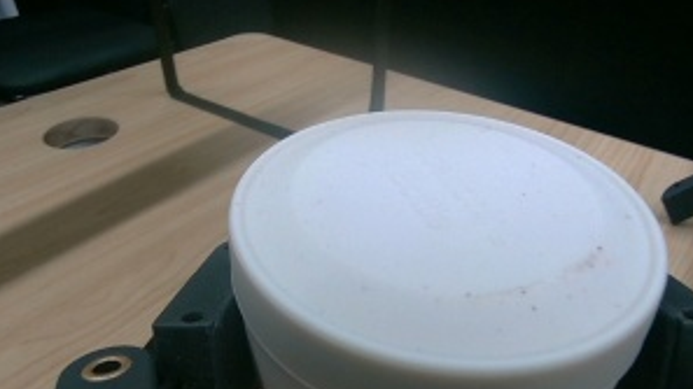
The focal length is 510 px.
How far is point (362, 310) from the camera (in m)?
0.061
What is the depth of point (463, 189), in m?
0.079
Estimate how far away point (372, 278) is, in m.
0.064
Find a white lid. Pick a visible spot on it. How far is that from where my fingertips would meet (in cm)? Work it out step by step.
Where the fingertips would meet: pixel (416, 264), depth ≈ 11.4 cm
White lid: pixel (451, 248), depth ≈ 6.9 cm
Forward = object depth - fingertip depth = 6.9 - 11.4 = -4.5 cm
Right of the fingertips ≈ 0.1 cm
Down from the fingertips ≈ -0.5 cm
Total distance = √(forward² + right² + down²) = √((-4.5)² + 0.1² + (-0.5)²) = 4.5 cm
